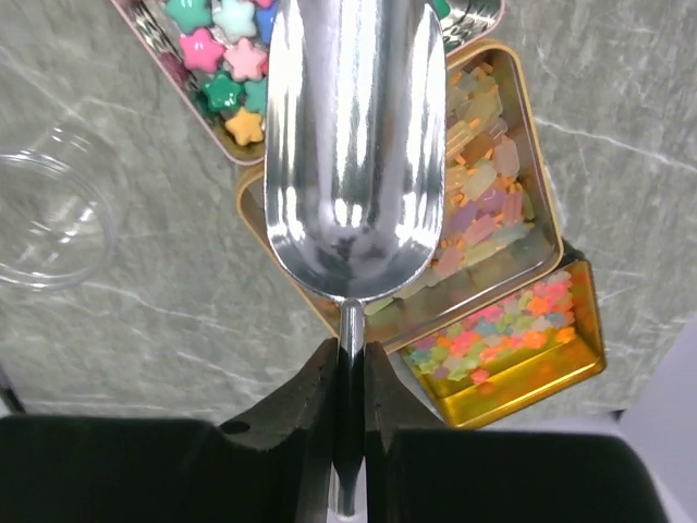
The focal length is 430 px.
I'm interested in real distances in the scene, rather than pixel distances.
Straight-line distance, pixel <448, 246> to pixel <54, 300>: 0.326 metres.
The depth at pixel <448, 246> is 0.360 metres.
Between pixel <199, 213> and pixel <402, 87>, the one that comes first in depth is pixel <402, 87>.
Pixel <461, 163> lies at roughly 0.321 metres from the camera.
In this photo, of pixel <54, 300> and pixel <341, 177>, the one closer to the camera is pixel <341, 177>.
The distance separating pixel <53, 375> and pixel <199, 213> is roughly 0.231 metres.
